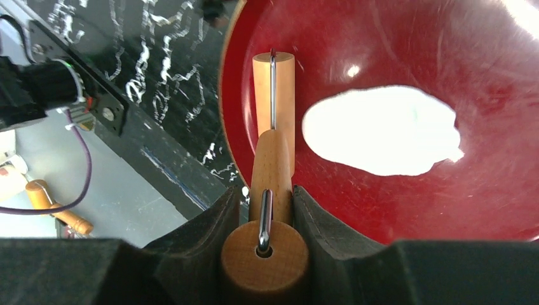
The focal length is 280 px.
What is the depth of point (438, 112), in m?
0.202
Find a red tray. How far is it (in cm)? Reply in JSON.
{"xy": [483, 204], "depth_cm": 21.7}
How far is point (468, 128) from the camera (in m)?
0.199
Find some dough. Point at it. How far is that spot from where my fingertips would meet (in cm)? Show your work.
Where the fingertips would meet: at (255, 188), depth ≈ 14.9 cm
Dough: at (381, 129), depth ≈ 22.6 cm
Forward = object depth − fingertip depth = 22.6 − 14.9 = 7.7 cm
Right of the fingertips ≈ 10.0 cm
Down from the fingertips ≈ -3.9 cm
Total distance = √(forward² + right² + down²) = √(7.7² + 10.0² + (-3.9)²) = 13.2 cm
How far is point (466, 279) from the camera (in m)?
0.031
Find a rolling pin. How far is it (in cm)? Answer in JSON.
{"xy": [273, 95], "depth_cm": 19.9}
